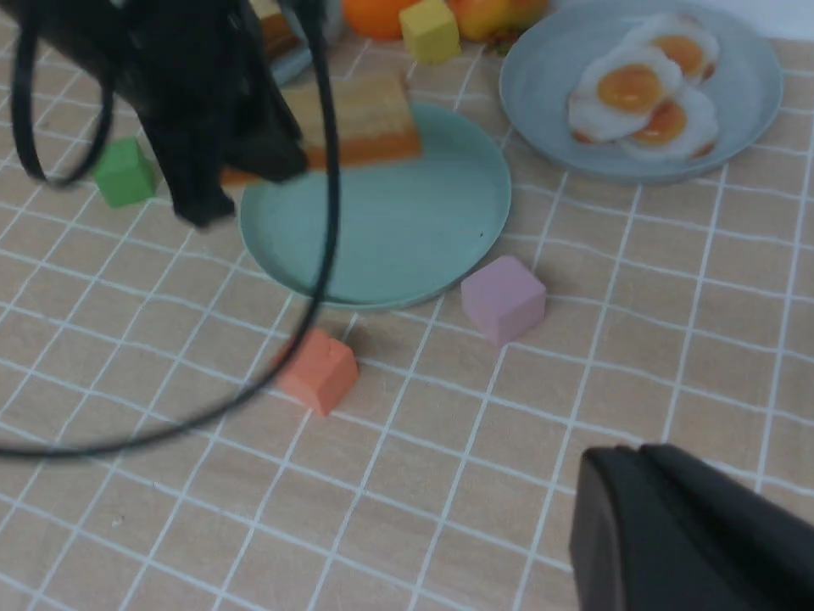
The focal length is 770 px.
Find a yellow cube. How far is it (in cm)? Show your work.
Position in the image: (431, 30)
Opposite edges: (403, 37), (456, 26)
Size in pixels = sqrt((456 - 403)^2 + (37 - 26)^2) = 54 px
Real size: about 4.1 cm
Distance from the camera = focal length * real size / size in pixels = 770 * 4.1 / 54 = 58.5 cm
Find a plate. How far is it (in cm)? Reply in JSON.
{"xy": [574, 36], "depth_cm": 59.2}
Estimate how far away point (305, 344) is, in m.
0.453
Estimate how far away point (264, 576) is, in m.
0.418
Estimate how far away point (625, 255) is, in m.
0.486
